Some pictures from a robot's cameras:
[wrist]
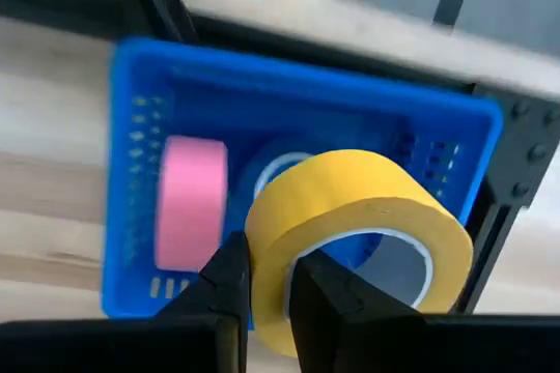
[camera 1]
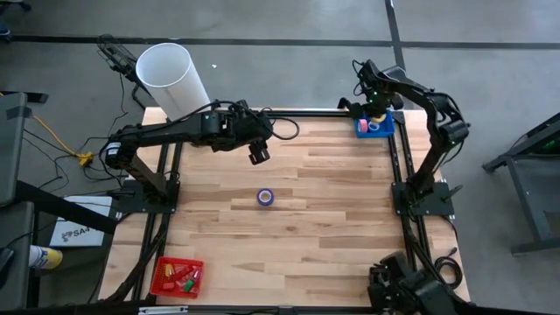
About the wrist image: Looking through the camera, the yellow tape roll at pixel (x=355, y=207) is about 8 cm away.
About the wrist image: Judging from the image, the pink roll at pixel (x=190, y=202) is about 5 cm long.
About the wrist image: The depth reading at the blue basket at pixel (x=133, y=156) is 13 cm.
